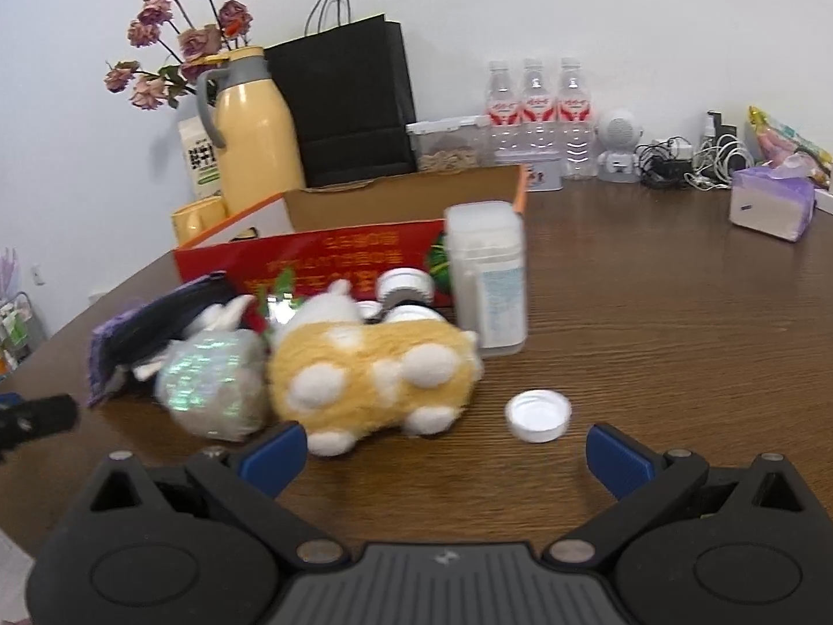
Say how far the translucent canister near column 491, row 276 is from the shiny plastic bag near column 214, row 381. Measure in m.
Answer: Approx. 0.159 metres.
The white cap width, in m?
Answer: Approx. 0.032 metres.
how far away is the yellow-and-white plush toy near column 373, row 369 from the tissue pack near column 772, row 204
Measure in m.
Answer: Approx. 0.485 metres.
Need the farther of the white cap and the red cardboard box from the camera.
Answer: The red cardboard box.
